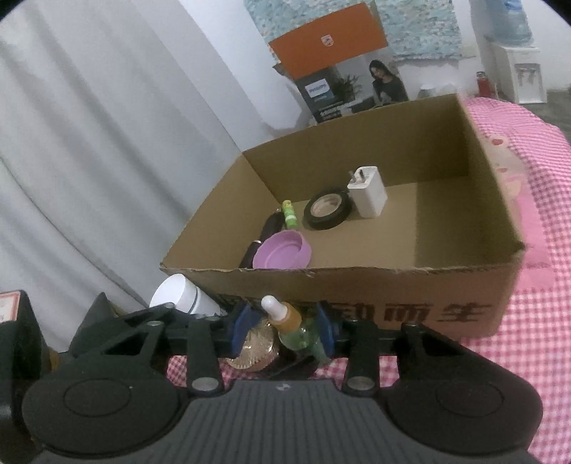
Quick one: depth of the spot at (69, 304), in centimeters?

That's 84.0 centimeters.

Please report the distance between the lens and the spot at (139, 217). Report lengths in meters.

Maybe 1.114 meters.

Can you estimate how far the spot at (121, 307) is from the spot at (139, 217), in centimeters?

Roughly 41.9 centimeters in a straight line.

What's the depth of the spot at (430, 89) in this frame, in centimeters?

Estimated at 128.9 centimeters.

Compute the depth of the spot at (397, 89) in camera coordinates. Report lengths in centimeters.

About 91.5 centimeters.

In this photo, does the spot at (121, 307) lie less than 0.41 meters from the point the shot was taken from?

Nope.

